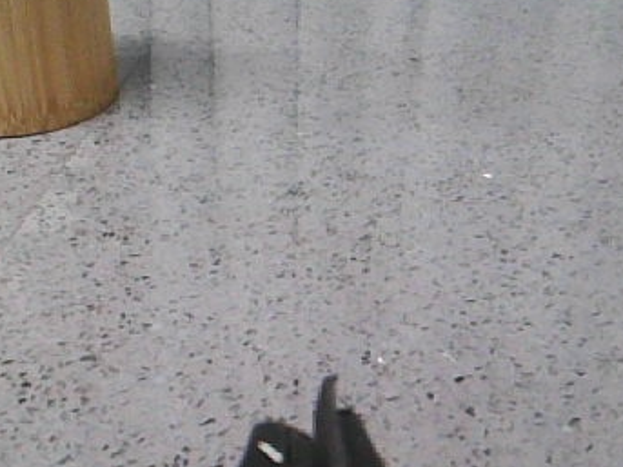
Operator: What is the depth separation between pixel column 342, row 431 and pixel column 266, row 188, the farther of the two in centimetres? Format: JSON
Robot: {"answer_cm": 19.6}
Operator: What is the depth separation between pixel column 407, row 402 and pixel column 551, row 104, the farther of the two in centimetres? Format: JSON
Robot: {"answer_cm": 15.3}
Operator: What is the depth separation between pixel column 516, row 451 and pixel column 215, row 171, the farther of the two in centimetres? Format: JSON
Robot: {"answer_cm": 11.4}
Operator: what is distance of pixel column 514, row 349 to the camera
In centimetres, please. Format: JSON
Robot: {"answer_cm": 23.0}
